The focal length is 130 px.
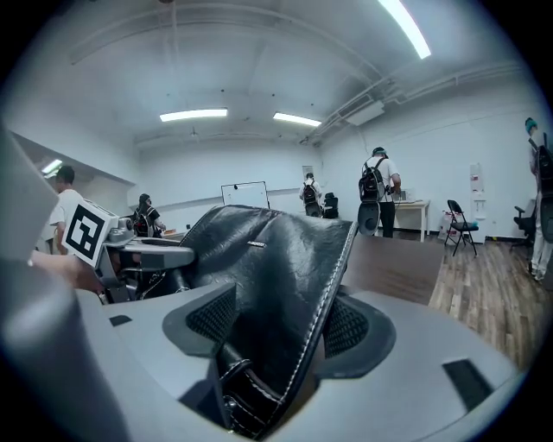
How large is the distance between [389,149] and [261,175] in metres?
3.559

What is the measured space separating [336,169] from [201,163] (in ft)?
13.884

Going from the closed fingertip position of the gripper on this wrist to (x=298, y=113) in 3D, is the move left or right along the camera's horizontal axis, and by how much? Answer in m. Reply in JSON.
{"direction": "right", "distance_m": 0.644}

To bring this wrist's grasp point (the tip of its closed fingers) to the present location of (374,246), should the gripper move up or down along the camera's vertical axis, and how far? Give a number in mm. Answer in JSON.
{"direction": "down", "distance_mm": 81}

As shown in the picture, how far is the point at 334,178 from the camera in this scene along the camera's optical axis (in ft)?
13.934

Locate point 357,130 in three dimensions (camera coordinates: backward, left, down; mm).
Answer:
(-3025, -2401, -2587)

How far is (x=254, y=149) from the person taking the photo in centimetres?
368.5

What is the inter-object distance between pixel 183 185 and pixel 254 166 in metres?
2.063

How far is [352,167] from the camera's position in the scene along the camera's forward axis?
3531 mm

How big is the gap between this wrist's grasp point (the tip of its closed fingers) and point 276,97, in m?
3.611

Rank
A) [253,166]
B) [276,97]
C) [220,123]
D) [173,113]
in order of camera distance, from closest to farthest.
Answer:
[173,113]
[276,97]
[220,123]
[253,166]

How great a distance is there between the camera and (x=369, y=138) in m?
2.780

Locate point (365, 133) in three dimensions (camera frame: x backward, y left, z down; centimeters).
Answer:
(-281.7, -252.2, -238.6)

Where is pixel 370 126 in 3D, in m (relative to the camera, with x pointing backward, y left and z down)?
(-2.638, -2.578, -2.517)

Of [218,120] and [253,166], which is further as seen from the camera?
[253,166]

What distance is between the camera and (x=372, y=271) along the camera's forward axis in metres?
0.355

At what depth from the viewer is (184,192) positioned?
303.2cm

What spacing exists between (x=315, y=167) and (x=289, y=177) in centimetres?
122.2

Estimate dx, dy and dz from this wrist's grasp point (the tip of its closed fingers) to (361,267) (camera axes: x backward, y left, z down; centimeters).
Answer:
(-29.4, -31.4, 11.9)

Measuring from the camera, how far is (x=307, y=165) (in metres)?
4.420

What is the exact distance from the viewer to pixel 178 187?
9.717 feet

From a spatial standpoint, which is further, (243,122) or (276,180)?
(276,180)

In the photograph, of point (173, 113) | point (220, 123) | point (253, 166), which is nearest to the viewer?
point (173, 113)

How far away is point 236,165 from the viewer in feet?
11.539

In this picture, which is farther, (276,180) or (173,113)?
(276,180)

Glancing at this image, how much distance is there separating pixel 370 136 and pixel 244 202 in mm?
3923

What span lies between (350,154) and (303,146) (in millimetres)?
1691
